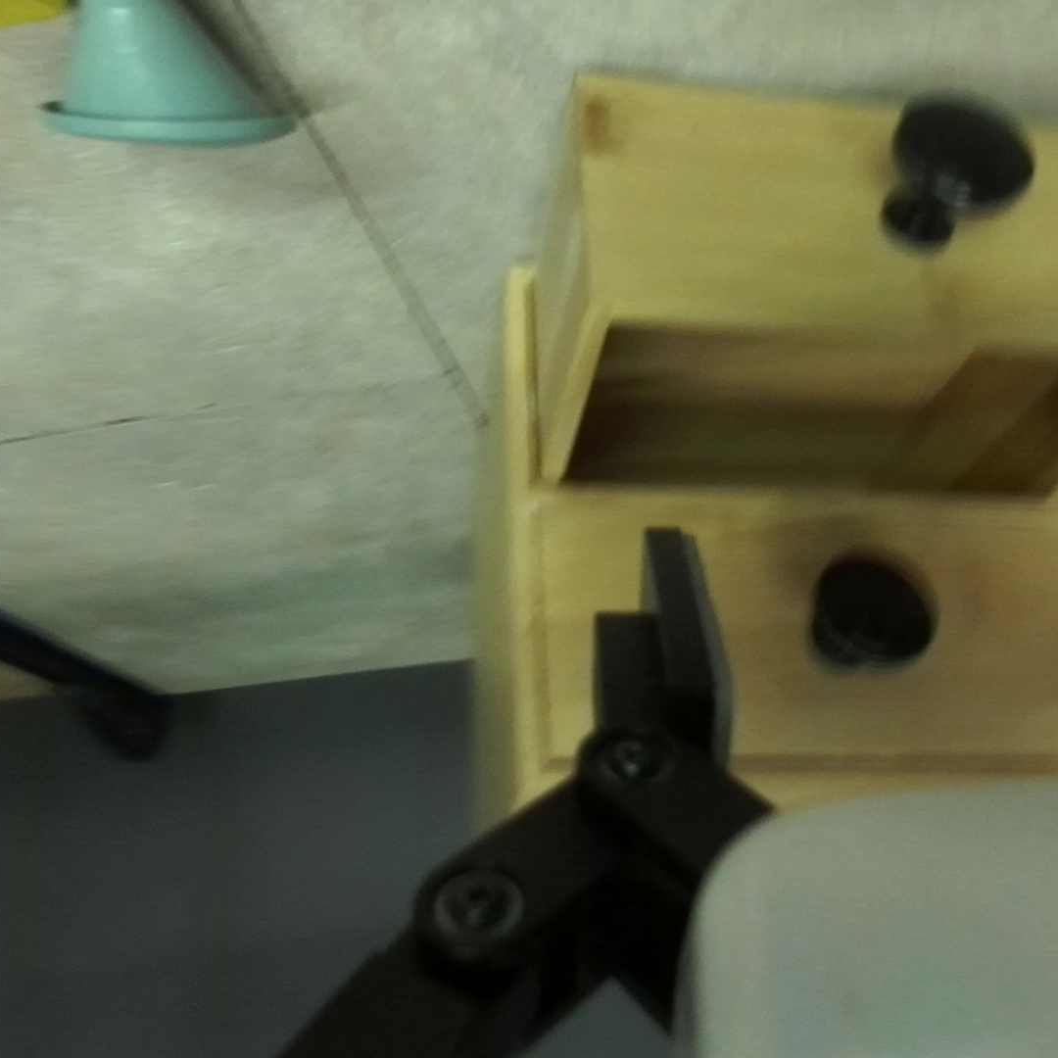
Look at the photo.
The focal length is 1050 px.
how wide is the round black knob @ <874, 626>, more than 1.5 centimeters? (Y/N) Y
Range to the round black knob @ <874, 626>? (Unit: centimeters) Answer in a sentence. Seen from the camera, the round black knob @ <874, 626> lies at a depth of 26.8 centimeters.
